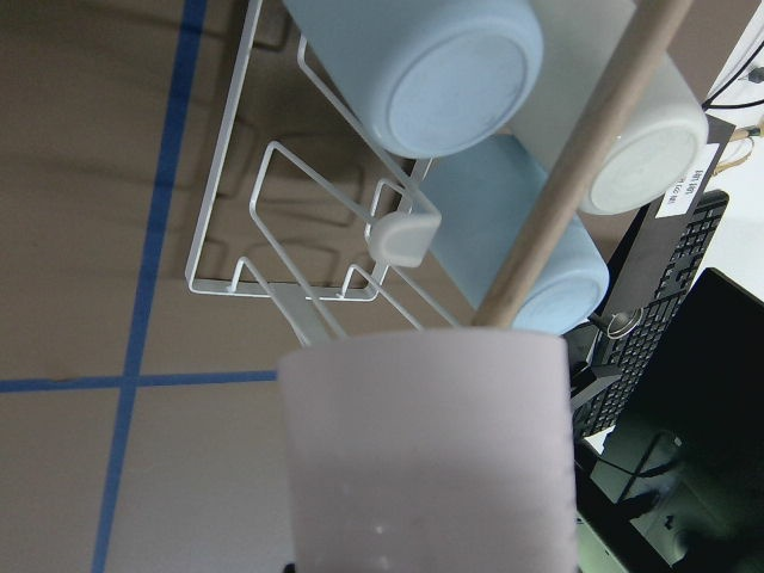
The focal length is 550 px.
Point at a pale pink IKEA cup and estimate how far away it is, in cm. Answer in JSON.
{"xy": [430, 454], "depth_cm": 8.4}
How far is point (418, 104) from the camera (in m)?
0.157
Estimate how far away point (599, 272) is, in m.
0.236
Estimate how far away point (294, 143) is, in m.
0.315
